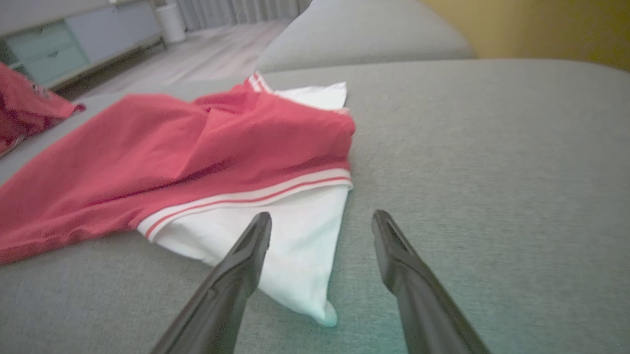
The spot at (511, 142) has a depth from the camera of 21.0 cm.
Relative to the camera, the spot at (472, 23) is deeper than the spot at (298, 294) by 53.4 cm.
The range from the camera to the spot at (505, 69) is 34.1 cm.
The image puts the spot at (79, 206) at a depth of 20.3 cm.
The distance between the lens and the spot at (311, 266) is 14.4 cm.
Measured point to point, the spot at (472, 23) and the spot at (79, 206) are 86.6 cm apart.
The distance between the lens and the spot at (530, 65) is 34.7 cm.
